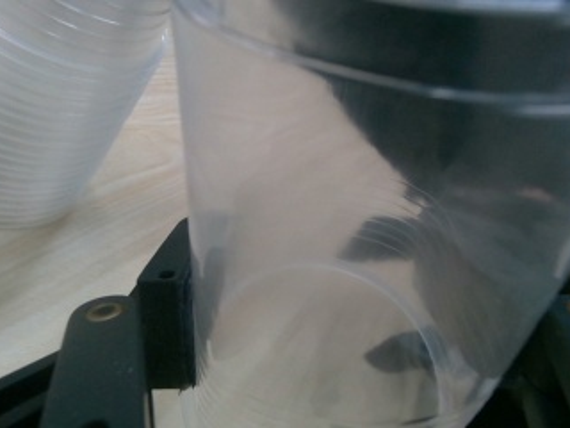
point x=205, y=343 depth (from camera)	6.8 cm
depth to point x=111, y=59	11.9 cm
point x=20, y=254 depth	15.8 cm
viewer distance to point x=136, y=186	21.6 cm
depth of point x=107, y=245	18.6 cm
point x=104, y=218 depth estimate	19.2 cm
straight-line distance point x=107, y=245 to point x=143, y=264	1.9 cm
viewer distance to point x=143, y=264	19.3 cm
